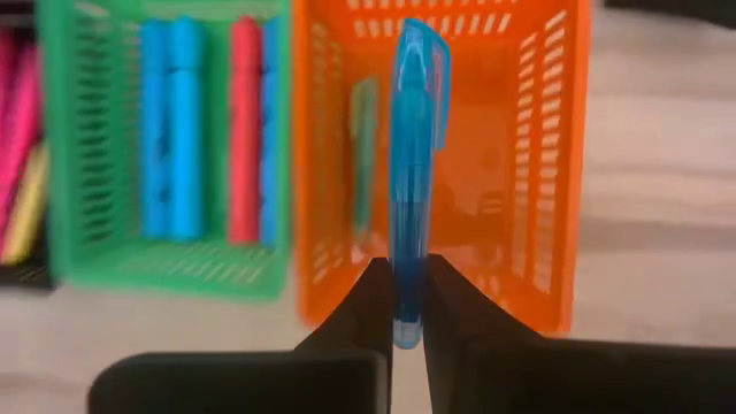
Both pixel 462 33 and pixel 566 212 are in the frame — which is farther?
pixel 462 33

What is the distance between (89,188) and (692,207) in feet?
1.01

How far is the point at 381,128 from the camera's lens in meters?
0.21

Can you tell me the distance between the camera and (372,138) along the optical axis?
0.675ft

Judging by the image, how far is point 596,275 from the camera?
200mm

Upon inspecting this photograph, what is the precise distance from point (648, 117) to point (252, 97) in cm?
20.8

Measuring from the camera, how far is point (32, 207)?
209 mm

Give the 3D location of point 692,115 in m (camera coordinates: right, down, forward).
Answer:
(0.167, -0.047, 0.187)

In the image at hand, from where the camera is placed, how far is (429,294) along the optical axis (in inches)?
3.18

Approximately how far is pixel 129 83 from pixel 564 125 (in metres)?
0.22

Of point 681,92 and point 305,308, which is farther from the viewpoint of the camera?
point 681,92

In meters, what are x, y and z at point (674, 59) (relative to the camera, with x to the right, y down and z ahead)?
(0.156, -0.075, 0.185)

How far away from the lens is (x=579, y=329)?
0.20 meters

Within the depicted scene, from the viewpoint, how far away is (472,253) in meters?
0.21

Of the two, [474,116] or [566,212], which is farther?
[474,116]

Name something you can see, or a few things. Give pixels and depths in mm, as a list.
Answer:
- orange bin (505, 173): 199 mm
- greenish marker (362, 150): 206 mm
- blue marker (415, 161): 93 mm

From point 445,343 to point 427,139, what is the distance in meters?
0.05

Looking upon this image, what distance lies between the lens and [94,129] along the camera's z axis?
7.45 inches
